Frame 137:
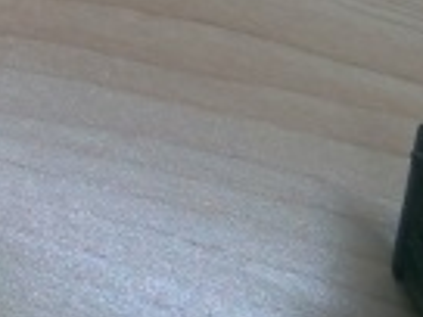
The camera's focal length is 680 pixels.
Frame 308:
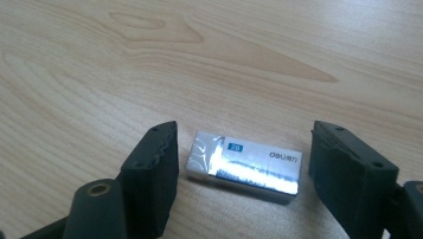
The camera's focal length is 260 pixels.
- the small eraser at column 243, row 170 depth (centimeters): 9.7
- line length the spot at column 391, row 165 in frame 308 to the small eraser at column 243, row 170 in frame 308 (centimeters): 4.9
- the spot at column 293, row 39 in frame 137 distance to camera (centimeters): 12.7
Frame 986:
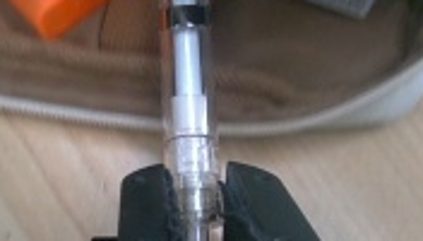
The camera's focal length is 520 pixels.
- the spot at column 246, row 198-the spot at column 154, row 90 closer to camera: spot at column 246, row 198
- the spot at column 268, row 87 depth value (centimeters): 13.1
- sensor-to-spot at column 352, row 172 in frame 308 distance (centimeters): 6.5
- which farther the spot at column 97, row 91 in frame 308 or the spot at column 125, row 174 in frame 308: spot at column 97, row 91 in frame 308
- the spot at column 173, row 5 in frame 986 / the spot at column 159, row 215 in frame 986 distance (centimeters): 4.2
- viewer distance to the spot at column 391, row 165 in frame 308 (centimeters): 6.1
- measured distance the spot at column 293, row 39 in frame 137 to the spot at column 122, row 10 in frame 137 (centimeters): 3.1
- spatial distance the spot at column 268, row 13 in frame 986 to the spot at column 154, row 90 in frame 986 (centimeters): 3.6
